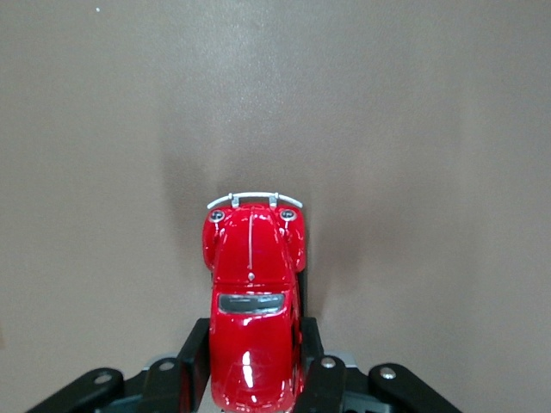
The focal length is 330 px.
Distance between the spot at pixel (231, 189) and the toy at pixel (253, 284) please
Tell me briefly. About 2.0 inches.
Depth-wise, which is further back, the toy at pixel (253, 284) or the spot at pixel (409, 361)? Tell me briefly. My answer is the spot at pixel (409, 361).
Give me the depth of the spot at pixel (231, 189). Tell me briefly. Around 6.3 inches.
